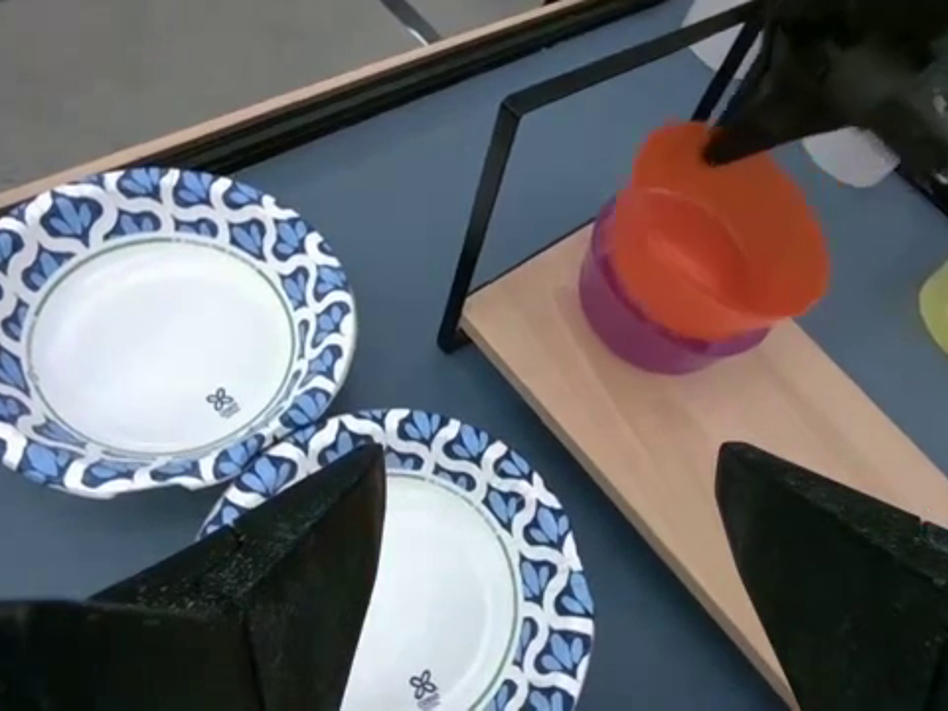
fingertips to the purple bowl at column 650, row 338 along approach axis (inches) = 9.4
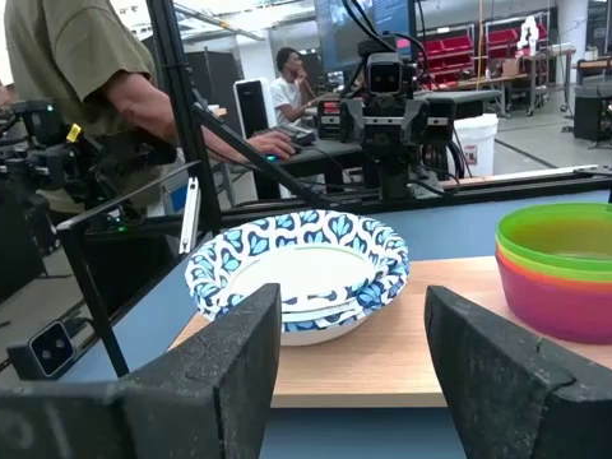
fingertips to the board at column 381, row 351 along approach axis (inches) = 6.3
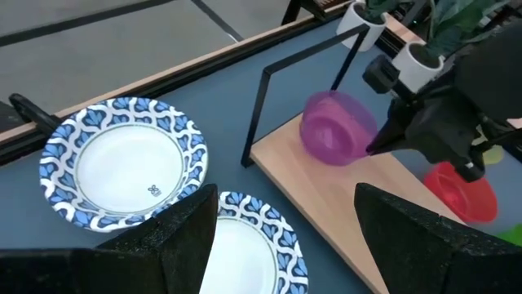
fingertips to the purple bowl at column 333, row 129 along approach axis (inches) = 10.7
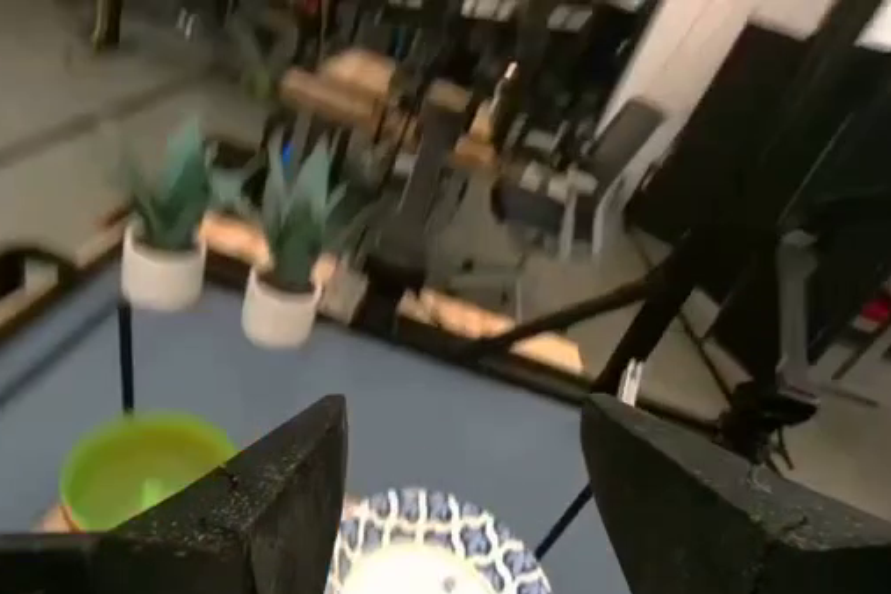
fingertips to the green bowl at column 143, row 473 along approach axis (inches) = 11.0
